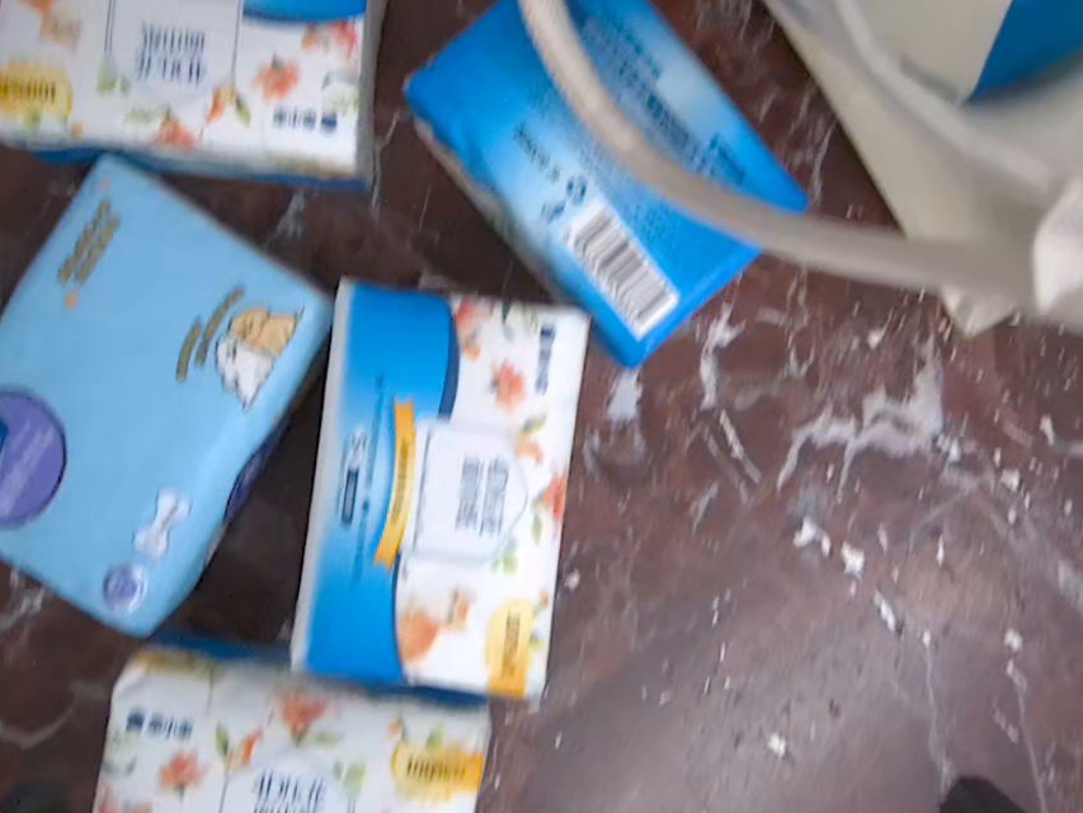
Judging by the image, how wide do you think the flower-printed pack at (431, 576) is, in millimeters? No need to be exact.
Answer: Roughly 88 mm
So how far away from us is the flower-printed pack at (431, 576) in this picture, in millimeters? No need to be exact.
Answer: Roughly 299 mm
